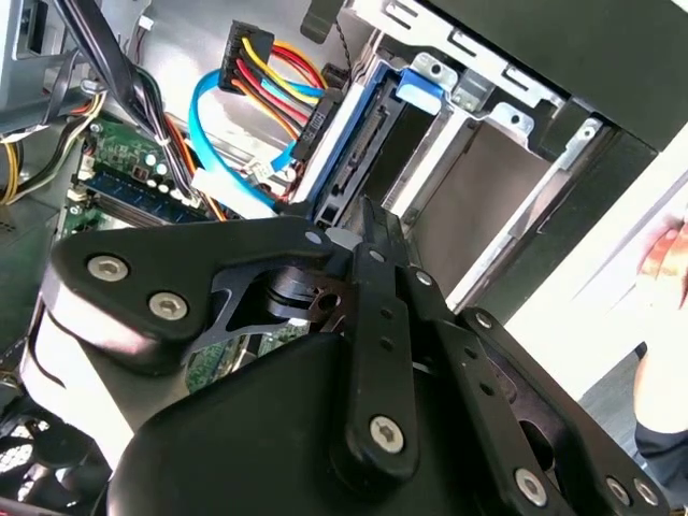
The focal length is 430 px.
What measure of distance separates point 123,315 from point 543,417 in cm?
9.1

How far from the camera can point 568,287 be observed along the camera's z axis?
1.250ft

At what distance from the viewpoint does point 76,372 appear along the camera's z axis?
0.069m

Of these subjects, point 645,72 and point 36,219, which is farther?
point 36,219

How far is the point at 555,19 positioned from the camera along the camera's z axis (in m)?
0.131

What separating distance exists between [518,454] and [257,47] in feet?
0.489

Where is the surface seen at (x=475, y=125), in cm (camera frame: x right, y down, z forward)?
(9.6, -9.4, 30.6)

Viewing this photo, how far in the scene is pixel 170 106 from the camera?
1.021 ft

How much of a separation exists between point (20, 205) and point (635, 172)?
15.65 inches

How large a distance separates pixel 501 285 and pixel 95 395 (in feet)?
0.498

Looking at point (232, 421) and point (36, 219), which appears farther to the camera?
point (36, 219)

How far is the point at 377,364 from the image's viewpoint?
0.077 metres

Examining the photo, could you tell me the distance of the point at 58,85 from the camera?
0.227 metres

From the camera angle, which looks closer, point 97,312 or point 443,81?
point 97,312

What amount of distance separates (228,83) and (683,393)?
536 millimetres

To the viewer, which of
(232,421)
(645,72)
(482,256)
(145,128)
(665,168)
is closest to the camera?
(232,421)

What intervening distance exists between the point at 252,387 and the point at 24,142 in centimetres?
35.3

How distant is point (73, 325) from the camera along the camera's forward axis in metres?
0.067

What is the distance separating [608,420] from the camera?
1680 millimetres

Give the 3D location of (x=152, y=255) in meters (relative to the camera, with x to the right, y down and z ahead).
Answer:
(-0.036, 0.000, 0.079)

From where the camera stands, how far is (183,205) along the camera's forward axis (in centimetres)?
32.1

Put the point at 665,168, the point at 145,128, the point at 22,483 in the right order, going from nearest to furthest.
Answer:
the point at 145,128
the point at 22,483
the point at 665,168

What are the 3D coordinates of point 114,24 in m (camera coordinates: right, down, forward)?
(-0.126, -0.127, 0.232)
